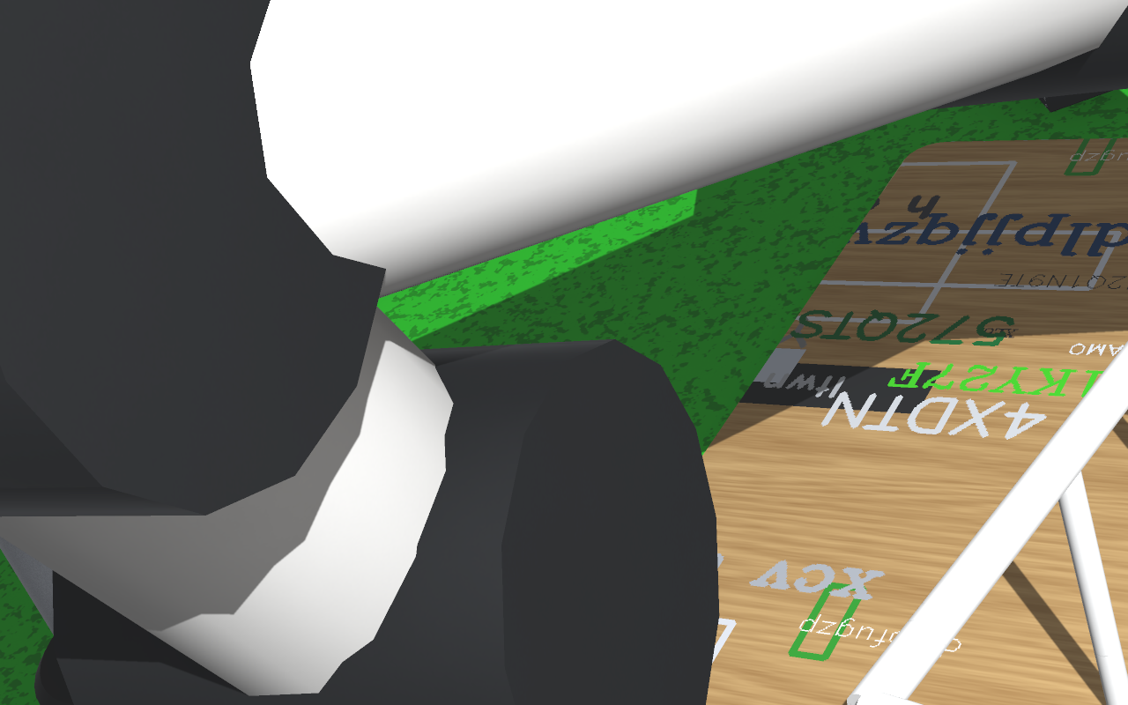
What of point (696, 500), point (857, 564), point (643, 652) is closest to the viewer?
point (643, 652)

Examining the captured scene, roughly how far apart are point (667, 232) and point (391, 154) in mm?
546

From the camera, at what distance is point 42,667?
26.42 inches

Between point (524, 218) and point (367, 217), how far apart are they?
0.119ft

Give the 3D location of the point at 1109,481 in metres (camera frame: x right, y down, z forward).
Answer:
(0.176, 0.042, 0.623)

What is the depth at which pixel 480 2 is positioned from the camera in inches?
12.66

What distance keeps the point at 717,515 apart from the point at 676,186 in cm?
31.9

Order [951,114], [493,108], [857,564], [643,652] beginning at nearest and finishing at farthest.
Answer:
[493,108] < [643,652] < [857,564] < [951,114]

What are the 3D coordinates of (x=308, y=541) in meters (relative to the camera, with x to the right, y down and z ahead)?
(-0.047, 0.034, 0.352)

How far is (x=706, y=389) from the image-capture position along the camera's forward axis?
74.5cm

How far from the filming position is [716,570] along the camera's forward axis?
45.2 centimetres

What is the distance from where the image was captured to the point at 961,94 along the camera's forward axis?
16.10 inches

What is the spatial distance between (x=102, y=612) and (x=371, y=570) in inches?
2.98

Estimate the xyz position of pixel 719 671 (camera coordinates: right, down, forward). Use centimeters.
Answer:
(4.9, 10.1, 60.8)

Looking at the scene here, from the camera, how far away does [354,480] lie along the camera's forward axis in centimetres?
35.4

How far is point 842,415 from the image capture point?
0.70m

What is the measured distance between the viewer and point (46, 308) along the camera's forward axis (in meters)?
0.26

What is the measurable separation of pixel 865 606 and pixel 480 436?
26.6 centimetres

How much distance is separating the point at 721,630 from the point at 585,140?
0.31 m

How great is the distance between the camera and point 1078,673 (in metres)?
0.56

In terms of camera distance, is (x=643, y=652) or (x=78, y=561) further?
(x=643, y=652)

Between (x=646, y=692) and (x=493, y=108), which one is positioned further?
(x=646, y=692)
